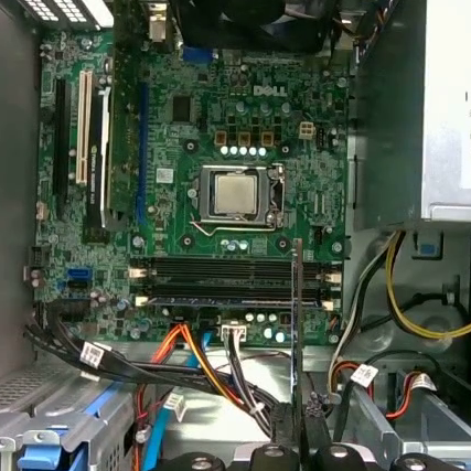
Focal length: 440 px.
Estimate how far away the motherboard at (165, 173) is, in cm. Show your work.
Physical size ≈ 24.3 cm
Edge pixels: (39, 164), (345, 187)
Apparent size = √((345 − 39)² + (187 − 164)²) = 307 px
Distance from the camera = focal length × physical size ÷ apparent size = 440 × 24.3 ÷ 307 = 34.8 cm
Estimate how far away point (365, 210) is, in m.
0.323
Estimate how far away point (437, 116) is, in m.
0.209
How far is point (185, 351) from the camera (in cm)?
35.2
